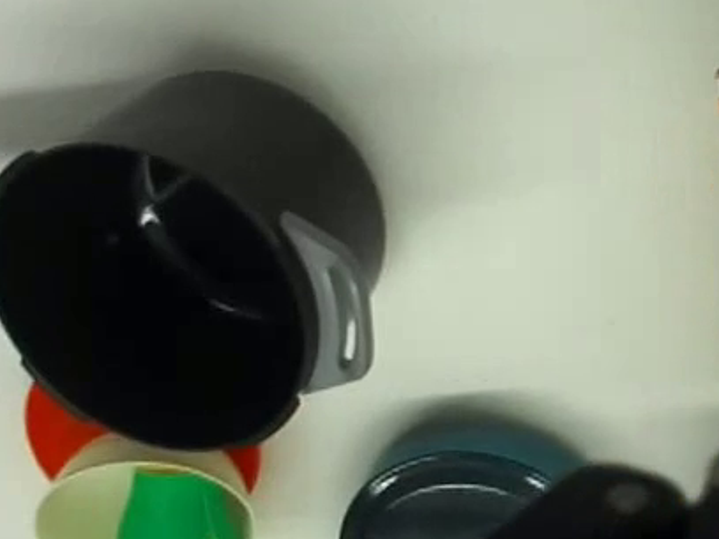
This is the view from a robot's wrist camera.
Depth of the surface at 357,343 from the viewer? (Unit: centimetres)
42.4 centimetres

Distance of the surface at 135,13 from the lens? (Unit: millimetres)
500 millimetres

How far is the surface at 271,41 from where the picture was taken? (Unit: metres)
0.489 metres

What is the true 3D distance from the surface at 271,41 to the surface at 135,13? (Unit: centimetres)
5.1 centimetres

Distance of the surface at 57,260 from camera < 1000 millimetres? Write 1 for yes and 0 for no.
1

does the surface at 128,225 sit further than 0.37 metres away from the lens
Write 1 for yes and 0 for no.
1

